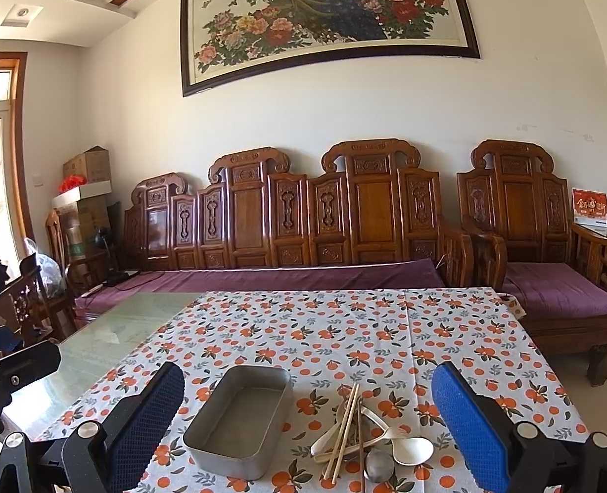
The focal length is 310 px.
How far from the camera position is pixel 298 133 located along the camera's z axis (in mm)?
1645

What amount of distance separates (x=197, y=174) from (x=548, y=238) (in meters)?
2.122

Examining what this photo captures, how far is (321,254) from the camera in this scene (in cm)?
161.8

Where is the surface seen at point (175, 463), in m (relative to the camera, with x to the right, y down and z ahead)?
(-0.201, 0.324, 0.348)

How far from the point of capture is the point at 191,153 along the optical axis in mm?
1839

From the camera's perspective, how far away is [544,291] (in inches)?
35.38

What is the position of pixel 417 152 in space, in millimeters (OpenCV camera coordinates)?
(584, -499, 1454)

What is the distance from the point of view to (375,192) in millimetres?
1536

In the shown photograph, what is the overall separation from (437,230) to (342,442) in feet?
4.273

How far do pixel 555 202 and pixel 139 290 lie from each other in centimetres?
238.3

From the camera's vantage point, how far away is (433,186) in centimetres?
145.1

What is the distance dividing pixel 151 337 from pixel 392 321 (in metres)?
0.664

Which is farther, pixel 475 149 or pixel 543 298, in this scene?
pixel 475 149

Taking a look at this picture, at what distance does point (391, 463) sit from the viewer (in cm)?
31.4

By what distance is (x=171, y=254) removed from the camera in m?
1.893

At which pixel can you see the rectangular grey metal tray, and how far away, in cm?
(239, 420), 44.3 cm

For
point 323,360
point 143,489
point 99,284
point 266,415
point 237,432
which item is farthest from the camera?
point 99,284

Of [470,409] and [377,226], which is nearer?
[470,409]
